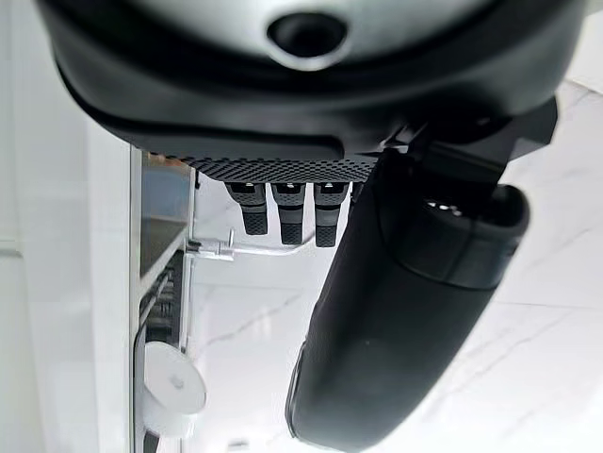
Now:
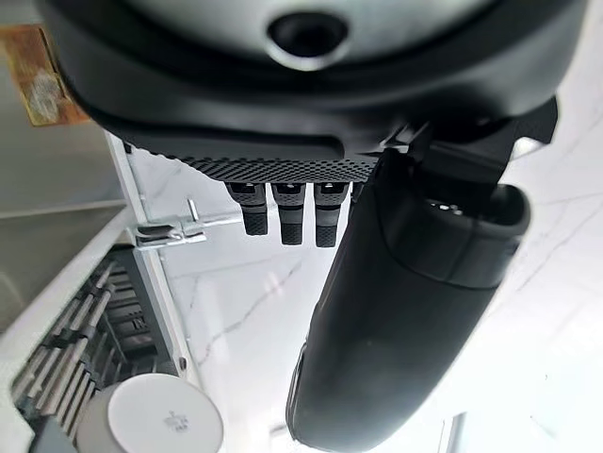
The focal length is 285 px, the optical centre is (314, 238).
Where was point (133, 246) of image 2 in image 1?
[183, 252]
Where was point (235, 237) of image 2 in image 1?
[251, 263]
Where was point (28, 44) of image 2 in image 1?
hidden
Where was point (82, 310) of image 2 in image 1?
[153, 284]
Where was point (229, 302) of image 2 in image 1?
[230, 315]
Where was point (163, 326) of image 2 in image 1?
[182, 316]
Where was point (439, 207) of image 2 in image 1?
on the gripper
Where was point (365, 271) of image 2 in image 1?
on the gripper
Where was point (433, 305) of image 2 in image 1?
on the gripper
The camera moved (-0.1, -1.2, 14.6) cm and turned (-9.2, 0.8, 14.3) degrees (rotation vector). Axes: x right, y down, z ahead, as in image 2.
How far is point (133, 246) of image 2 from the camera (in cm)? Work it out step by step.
Same point in image 1: (183, 252)
Lens distortion: small
With the camera's turn undone = (183, 252) rotated by (9.2, -0.8, -14.3) degrees = (181, 239)
Parallax in x = 181 - 133 = 48 px
Pixels from centre = 181 - 314 = -133 px
Depth = (focal length * move right - pixels from centre * move ahead) / parallax = (285 * (-0.1) - (-133) * 14.6) / 48 = (-28.5 - (-1941.8)) / 48 = 1913.3 / 48 = 39.9 cm
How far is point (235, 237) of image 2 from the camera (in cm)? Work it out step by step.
Same point in image 1: (251, 263)
Lens distortion: small
With the camera's turn undone = (251, 263) rotated by (9.2, -0.8, -14.3) degrees = (250, 233)
Parallax in x = 250 - 235 = 15 px
Pixels from centre = 250 - 314 = -64 px
Depth = (focal length * move right - pixels from centre * move ahead) / parallax = (285 * (-0.1) - (-64) * 14.6) / 15 = (-28.5 - (-934.4)) / 15 = 905.9 / 15 = 60.4 cm
